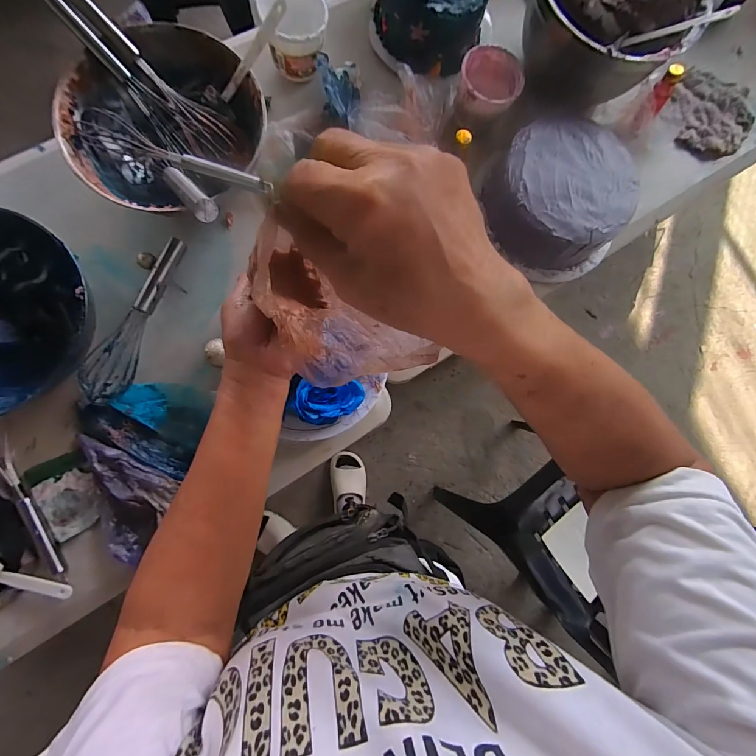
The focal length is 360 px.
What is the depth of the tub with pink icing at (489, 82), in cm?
56.9
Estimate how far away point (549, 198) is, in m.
0.510
